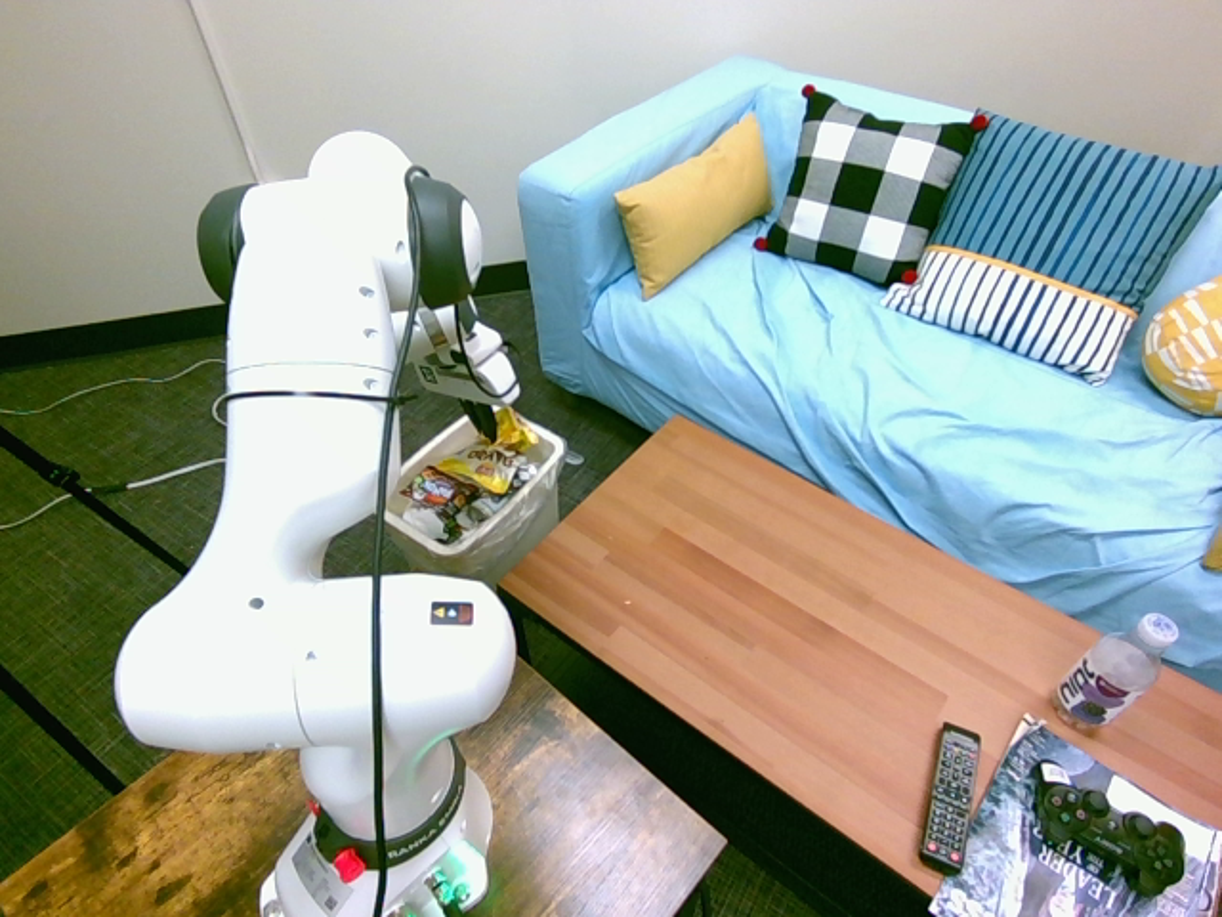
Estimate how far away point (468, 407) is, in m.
1.204
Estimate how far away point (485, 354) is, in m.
1.079
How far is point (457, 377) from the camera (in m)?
1.151
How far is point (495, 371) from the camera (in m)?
1.091
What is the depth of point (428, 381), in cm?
121.4
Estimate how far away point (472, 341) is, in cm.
108.5
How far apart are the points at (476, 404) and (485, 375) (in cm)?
10.7
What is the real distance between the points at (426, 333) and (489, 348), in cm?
12.7
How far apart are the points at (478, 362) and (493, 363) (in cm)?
2.6
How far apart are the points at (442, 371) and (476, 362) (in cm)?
12.4
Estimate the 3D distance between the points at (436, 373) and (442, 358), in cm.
9.2
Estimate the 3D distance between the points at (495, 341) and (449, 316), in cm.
12.5
